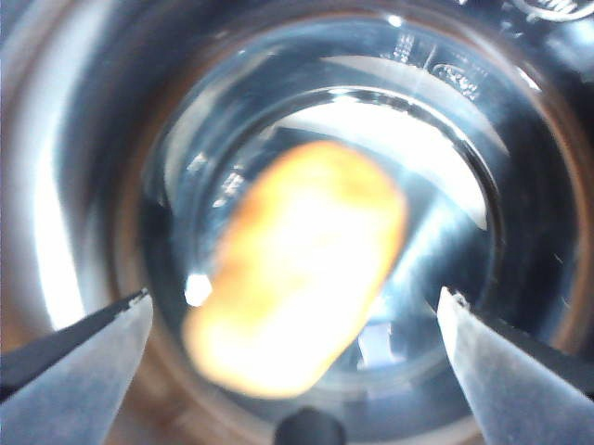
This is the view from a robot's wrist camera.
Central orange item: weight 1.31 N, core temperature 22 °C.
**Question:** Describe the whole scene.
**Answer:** An oblong orange item with a very bright, washed-out middle lies in a round, shiny, dark-looking container. Two grey gripper fingers reach in from the lower left and lower right. The picture is blurry, with bright reflections on the curved surfaces.

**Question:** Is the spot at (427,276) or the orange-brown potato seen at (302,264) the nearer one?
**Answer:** the orange-brown potato seen at (302,264)

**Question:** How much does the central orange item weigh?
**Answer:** The central orange item weighs 1.31 N.

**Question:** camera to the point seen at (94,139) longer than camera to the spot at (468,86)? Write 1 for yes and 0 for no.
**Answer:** 0

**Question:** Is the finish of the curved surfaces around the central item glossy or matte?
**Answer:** Glossy

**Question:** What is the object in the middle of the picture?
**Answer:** It is a rounded, oblong orange lump that looks like a potato.

